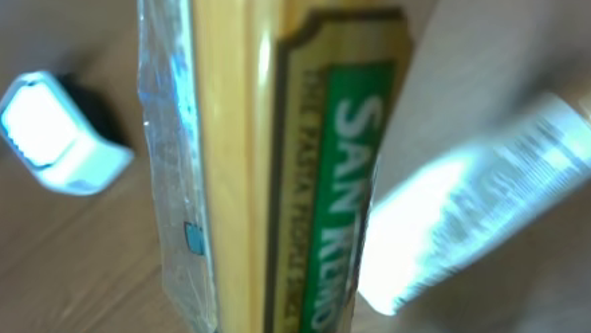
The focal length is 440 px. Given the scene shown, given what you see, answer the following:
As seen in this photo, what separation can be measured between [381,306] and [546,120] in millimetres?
176

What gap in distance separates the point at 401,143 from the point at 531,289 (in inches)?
5.37

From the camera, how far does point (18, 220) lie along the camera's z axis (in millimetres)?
599

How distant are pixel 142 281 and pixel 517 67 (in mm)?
411

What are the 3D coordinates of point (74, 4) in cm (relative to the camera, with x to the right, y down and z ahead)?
(-24.9, -18.1, 48.0)

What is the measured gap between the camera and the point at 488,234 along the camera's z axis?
30.7 cm

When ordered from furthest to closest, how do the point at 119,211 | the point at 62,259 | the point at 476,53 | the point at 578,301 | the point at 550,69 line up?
the point at 62,259, the point at 119,211, the point at 476,53, the point at 550,69, the point at 578,301

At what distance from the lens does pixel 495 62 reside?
1.052 ft

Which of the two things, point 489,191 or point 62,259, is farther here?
point 62,259

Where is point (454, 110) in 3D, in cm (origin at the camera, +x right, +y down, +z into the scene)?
(11.8, -4.1, 33.1)

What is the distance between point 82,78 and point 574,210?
1.789ft

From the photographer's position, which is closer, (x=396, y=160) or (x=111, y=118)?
(x=396, y=160)

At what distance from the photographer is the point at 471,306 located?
312mm

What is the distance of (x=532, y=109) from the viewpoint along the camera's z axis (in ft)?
0.984

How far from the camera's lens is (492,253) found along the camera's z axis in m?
0.310

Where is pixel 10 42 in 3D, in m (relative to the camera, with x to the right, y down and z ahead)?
(-0.329, -0.143, 0.486)

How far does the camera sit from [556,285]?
289mm

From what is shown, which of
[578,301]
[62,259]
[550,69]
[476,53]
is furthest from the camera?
[62,259]

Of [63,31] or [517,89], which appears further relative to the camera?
[63,31]

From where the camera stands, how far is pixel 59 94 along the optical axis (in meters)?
0.458

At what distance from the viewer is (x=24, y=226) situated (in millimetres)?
589

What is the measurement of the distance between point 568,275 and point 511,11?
0.185 metres

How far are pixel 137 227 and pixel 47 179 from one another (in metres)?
0.113
